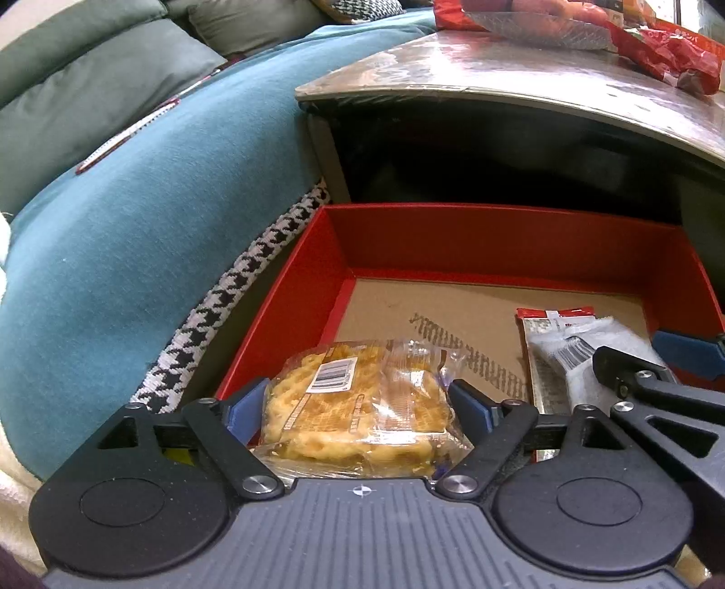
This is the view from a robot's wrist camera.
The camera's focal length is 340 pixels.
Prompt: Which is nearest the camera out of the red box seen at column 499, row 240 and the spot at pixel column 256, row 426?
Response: The spot at pixel column 256, row 426

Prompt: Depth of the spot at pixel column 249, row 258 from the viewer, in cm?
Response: About 23.1 cm

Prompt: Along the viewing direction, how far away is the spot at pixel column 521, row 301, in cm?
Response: About 23.2 cm

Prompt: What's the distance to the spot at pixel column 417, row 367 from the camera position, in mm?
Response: About 130 mm

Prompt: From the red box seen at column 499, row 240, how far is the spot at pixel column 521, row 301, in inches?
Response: About 1.9 in

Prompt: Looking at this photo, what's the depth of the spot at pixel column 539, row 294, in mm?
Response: About 232 mm

